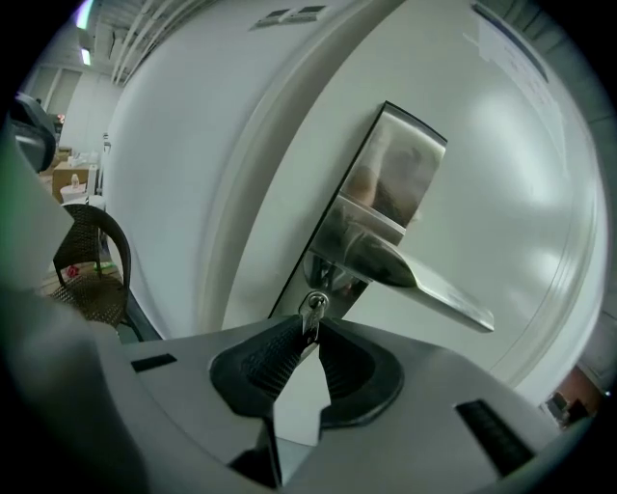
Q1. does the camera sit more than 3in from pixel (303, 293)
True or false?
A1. true

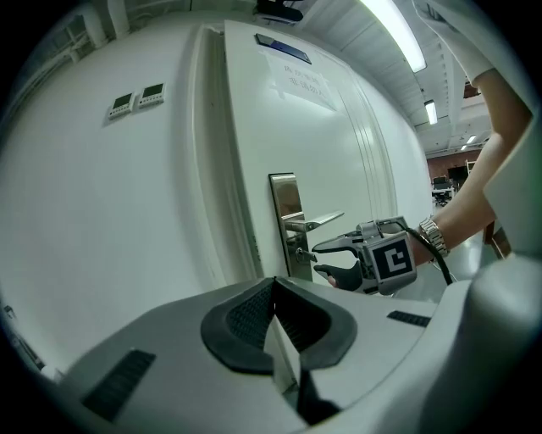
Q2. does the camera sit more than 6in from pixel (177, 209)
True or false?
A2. true

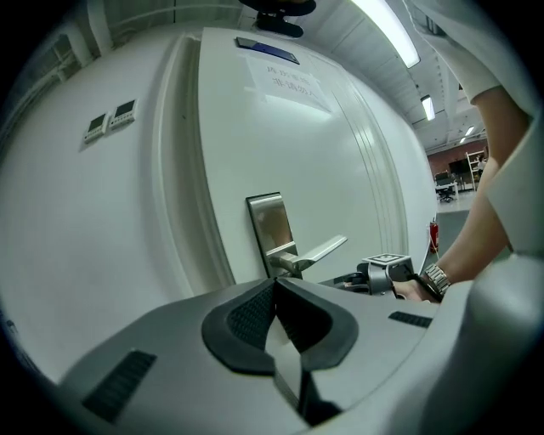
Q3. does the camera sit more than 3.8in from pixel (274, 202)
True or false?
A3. true

